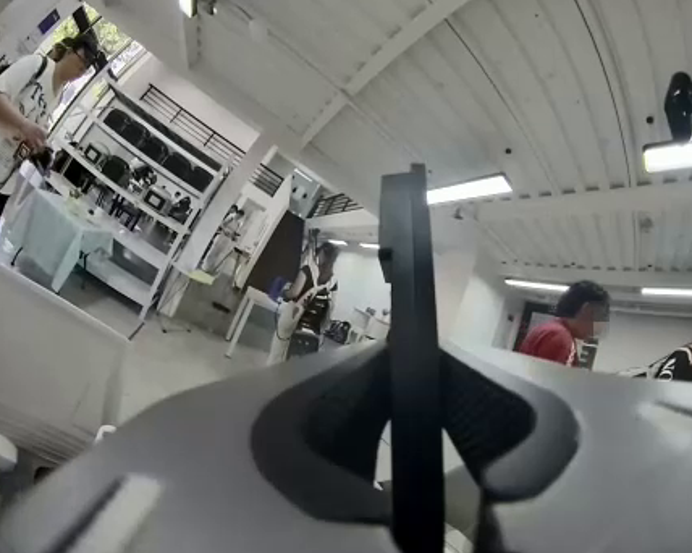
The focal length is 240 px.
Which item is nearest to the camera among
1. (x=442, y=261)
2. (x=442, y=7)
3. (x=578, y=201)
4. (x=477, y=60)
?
(x=442, y=7)

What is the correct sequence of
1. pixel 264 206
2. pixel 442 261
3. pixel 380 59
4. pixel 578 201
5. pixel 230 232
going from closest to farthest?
1. pixel 380 59
2. pixel 578 201
3. pixel 442 261
4. pixel 230 232
5. pixel 264 206

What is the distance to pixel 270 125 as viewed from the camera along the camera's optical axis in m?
2.962

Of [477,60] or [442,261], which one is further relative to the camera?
[442,261]

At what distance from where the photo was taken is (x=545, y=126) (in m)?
1.187

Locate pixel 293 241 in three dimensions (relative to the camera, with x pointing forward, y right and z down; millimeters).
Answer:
(7837, -1699, -1077)

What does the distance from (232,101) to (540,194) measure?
402.7 centimetres

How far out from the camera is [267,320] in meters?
3.122

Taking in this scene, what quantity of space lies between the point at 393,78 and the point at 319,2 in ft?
2.759

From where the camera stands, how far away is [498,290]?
4.330 meters

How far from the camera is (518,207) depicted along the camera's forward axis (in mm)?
2143

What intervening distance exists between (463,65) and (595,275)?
12.140ft

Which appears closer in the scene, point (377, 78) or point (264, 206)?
point (377, 78)

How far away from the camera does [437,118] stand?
1711 mm

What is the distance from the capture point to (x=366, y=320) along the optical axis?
5.146m

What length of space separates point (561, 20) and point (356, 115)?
2.017 metres

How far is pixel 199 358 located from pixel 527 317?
236.11 inches

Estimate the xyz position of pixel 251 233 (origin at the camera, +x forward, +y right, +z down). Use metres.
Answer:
(7.113, -2.817, -1.184)

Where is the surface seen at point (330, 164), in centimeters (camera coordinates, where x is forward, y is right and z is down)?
(346.1, -28.1, -168.5)

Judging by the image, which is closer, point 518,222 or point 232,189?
point 518,222

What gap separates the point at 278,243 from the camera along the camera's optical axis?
755.9cm

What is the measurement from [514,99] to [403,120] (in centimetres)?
106.0

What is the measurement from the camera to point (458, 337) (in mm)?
3959
